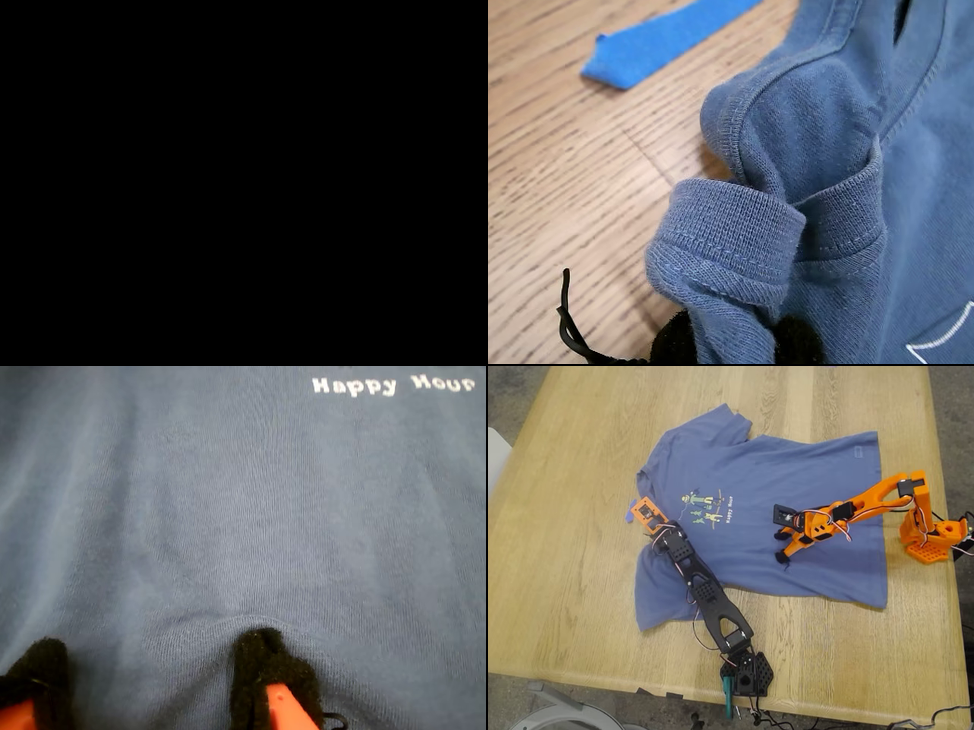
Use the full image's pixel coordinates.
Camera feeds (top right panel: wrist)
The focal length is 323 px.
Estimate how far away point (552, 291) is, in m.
0.084
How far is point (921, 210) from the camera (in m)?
0.096
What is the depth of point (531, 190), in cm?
9.0
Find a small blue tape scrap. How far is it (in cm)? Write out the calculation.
Pixel: (670, 39)
Edge pixels: (581, 73), (742, 13)
Apparent span = √((742 - 581)² + (73 - 13)²) = 172 px
Physical span ≈ 5.8 cm
Depth = focal length · physical span / apparent span = 323 · 5.8 / 172 = 10.9 cm
